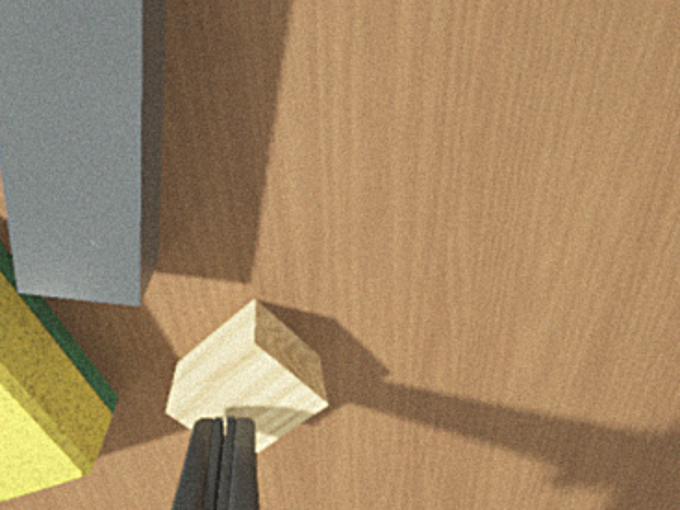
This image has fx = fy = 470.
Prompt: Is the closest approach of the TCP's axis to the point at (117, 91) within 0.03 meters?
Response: no

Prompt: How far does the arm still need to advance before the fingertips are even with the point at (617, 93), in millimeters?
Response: 28 millimeters

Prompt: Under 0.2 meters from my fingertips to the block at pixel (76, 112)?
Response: yes

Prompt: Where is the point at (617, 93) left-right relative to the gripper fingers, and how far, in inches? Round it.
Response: right 3 inches

